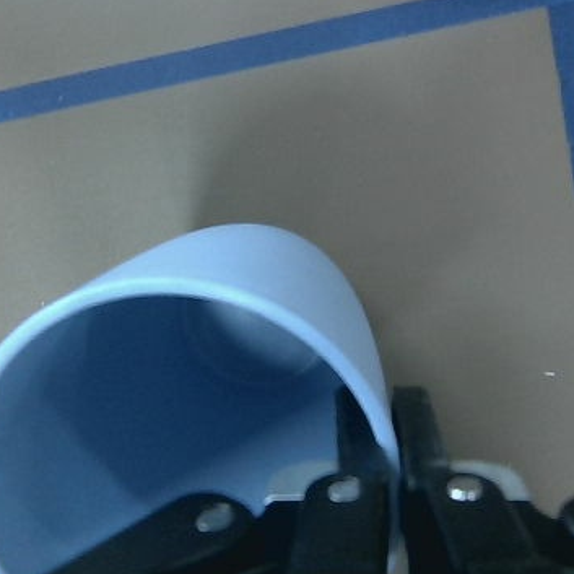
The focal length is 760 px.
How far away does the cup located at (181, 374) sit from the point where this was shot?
roughly 227 millimeters

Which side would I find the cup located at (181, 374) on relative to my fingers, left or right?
left

